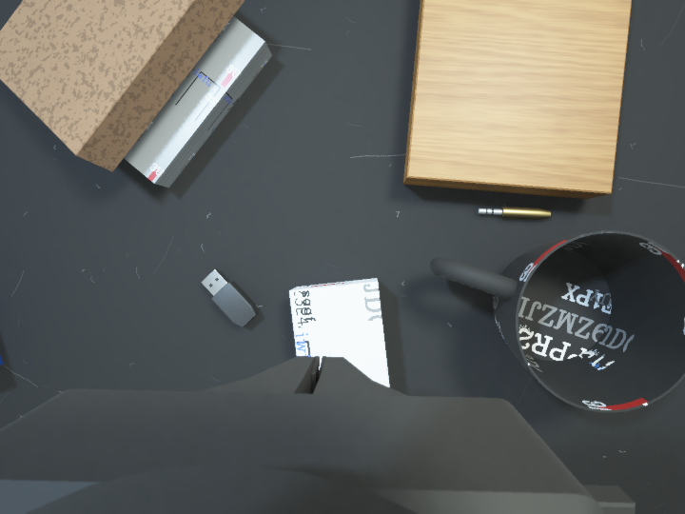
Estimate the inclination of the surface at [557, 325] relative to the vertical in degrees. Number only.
90
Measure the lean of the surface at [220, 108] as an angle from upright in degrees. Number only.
0
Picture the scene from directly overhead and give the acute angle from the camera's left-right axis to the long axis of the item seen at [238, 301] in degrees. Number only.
47
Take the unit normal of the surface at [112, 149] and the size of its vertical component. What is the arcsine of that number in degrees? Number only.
16
